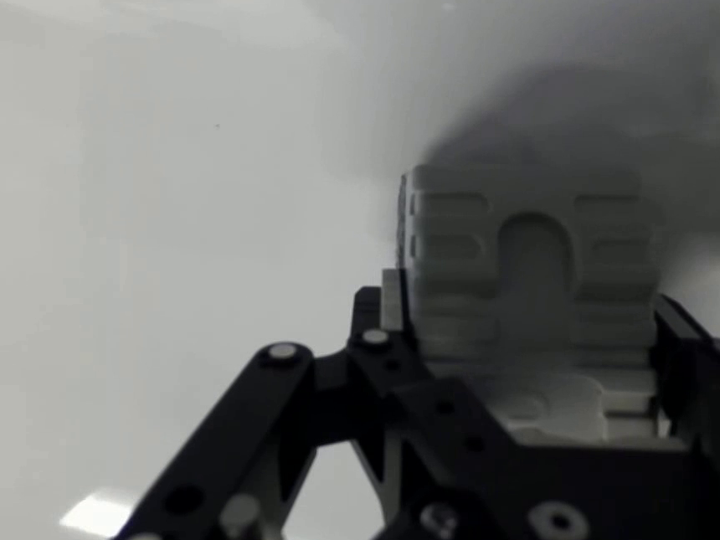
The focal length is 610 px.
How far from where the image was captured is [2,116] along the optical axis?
0.194 m

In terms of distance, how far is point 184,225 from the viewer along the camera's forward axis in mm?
201

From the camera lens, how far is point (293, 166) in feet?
0.617

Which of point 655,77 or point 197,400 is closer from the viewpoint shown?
point 655,77

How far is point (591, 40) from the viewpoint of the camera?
0.162 m

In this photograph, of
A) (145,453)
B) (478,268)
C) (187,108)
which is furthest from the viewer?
(145,453)

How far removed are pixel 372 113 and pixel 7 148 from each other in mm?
118

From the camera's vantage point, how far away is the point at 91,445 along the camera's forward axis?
0.822 ft

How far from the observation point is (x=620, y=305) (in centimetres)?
14.2

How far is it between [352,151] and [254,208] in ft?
0.122

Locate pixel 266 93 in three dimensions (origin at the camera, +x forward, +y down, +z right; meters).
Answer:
(0.179, -0.052, -0.027)

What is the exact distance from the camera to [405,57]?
0.170 metres

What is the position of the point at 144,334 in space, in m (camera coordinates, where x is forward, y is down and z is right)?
(0.222, 0.023, -0.078)

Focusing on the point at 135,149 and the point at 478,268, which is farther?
the point at 135,149

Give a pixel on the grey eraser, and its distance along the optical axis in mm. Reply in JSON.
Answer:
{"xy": [532, 279], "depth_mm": 143}

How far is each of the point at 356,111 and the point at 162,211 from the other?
0.072 meters

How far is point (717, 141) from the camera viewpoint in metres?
0.169

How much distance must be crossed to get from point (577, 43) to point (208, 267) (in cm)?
13.2
